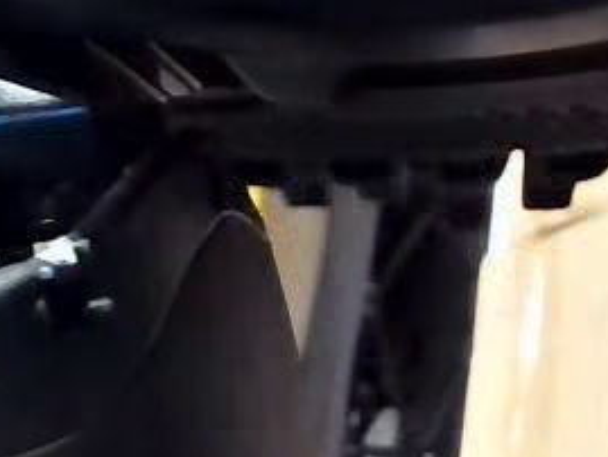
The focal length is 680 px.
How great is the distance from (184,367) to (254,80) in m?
0.03

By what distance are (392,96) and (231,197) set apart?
0.068 ft

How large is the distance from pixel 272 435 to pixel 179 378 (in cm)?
1.6

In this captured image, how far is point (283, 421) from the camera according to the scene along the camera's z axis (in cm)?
7.6

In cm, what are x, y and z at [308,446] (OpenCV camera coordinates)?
(0.1, 2.7, 8.2)

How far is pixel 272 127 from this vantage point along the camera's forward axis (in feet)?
0.25

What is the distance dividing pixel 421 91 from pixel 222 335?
0.103ft

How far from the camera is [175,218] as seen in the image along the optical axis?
0.216 ft

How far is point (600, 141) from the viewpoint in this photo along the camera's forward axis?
0.256ft

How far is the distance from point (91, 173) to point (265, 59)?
0.02 meters

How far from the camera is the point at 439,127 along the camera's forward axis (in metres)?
0.07

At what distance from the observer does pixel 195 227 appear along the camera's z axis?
0.07 meters

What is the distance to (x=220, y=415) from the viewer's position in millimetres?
67

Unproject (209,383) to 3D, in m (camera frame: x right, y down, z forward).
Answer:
(-0.009, 0.015, 0.066)

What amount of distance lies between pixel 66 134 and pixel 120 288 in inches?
0.66

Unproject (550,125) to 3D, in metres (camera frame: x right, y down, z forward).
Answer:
(0.027, -0.011, 0.074)

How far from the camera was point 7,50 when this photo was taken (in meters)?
0.06

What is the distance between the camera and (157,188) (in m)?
0.06
